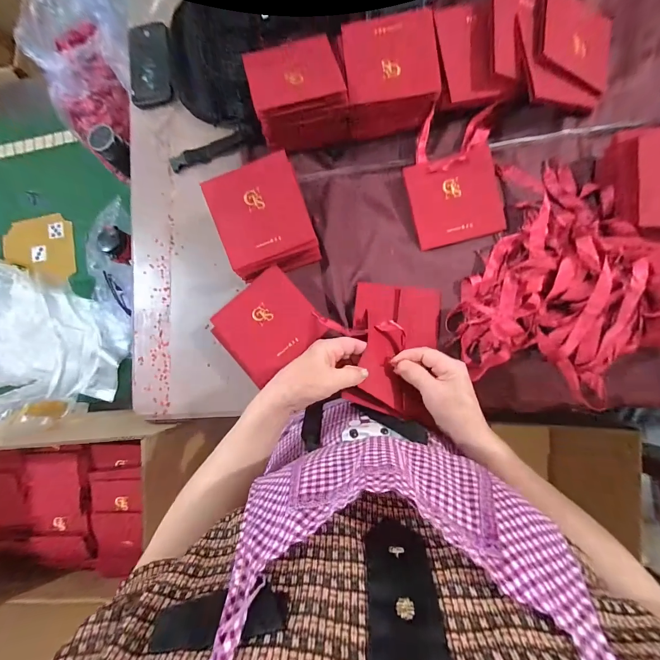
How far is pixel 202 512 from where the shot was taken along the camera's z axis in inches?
12.47

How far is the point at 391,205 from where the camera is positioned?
550 millimetres

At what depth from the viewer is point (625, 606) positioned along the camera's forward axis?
0.19 m

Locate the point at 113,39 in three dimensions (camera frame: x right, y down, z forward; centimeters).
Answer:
(-43.3, -58.1, 64.2)

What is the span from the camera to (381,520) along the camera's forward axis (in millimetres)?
220

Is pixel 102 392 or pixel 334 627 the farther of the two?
pixel 102 392

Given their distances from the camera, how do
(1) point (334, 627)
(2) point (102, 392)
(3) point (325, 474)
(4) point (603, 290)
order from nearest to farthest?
(1) point (334, 627), (3) point (325, 474), (4) point (603, 290), (2) point (102, 392)

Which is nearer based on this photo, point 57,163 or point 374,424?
point 374,424

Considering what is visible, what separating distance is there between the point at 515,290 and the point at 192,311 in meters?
0.54

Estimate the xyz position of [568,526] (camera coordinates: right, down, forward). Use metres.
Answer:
(0.234, 0.193, 0.314)

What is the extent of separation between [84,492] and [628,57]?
1360 millimetres

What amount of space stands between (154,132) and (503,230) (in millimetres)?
650

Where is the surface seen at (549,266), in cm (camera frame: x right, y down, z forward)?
(31.6, -9.2, 46.1)

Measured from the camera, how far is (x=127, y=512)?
0.74m

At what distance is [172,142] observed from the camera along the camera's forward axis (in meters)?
0.59

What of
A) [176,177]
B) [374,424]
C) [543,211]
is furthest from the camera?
[176,177]

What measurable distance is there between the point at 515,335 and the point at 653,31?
0.60 meters

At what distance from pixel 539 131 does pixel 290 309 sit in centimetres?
51.2

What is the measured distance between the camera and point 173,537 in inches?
12.31

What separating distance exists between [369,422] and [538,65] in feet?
1.94

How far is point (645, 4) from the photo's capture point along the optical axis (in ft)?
1.85

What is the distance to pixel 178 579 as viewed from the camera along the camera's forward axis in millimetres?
217

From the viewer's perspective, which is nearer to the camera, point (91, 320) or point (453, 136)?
point (453, 136)
